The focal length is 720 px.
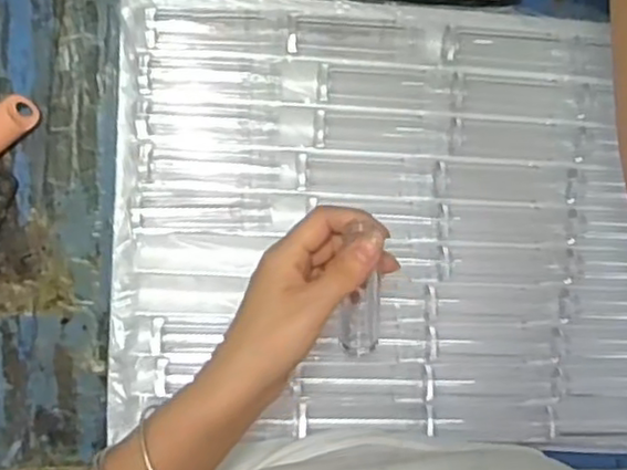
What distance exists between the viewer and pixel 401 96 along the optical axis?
0.480m

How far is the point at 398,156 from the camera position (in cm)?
48.2

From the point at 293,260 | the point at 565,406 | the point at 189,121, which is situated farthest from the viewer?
the point at 565,406

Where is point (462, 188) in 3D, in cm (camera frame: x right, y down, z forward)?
(10.2, -3.2, 48.7)

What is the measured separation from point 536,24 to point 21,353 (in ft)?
1.395

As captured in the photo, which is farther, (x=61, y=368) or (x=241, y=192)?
(x=61, y=368)

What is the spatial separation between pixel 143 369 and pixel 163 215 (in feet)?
0.361

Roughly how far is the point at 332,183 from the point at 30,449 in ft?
0.965

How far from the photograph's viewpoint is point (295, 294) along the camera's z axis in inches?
14.99

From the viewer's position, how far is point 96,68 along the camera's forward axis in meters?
0.498

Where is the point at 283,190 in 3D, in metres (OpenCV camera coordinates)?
(-0.019, -0.029, 0.474)

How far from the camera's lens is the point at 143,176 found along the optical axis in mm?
466

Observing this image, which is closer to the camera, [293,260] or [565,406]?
[293,260]

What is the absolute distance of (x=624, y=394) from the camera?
0.504 meters

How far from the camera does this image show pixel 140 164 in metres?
0.464

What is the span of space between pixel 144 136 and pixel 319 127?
113mm

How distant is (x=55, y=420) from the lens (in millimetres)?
532

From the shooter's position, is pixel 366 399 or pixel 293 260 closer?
pixel 293 260

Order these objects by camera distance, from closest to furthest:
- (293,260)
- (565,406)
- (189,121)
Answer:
(293,260) < (189,121) < (565,406)

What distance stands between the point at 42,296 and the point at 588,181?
38.9cm

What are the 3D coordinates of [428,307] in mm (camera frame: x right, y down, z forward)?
(79, 50, 496)

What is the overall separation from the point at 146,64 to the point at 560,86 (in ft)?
0.902

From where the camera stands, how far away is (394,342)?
49.8cm
